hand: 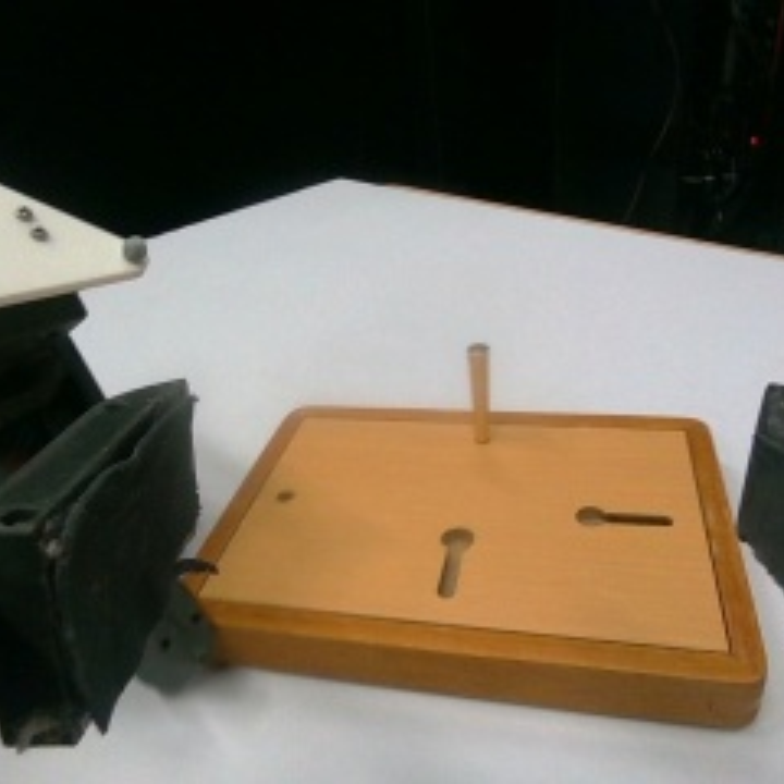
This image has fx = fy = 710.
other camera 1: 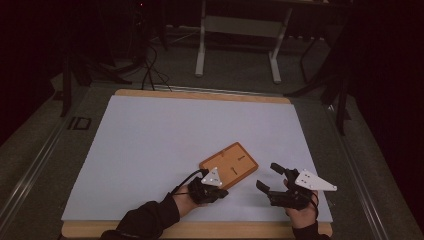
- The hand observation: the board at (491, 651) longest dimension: 0.17 m
